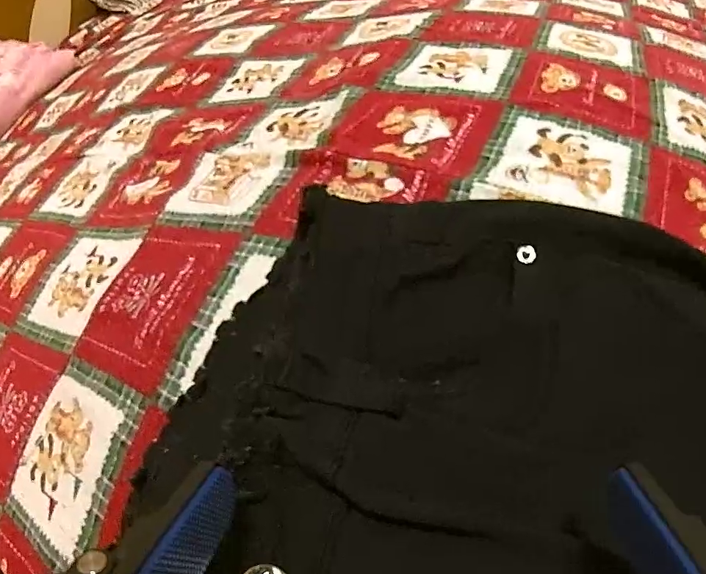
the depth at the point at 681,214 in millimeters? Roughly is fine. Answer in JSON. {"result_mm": 192}
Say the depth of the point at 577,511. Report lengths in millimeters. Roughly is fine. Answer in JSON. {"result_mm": 114}
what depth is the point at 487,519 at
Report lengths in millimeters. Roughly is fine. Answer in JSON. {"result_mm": 117}
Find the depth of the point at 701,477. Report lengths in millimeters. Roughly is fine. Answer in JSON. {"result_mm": 110}
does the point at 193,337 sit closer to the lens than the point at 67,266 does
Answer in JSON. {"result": true}
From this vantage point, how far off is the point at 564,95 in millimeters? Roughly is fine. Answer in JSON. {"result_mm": 265}
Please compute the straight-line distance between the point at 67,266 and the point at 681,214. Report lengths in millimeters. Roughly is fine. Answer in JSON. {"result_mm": 384}
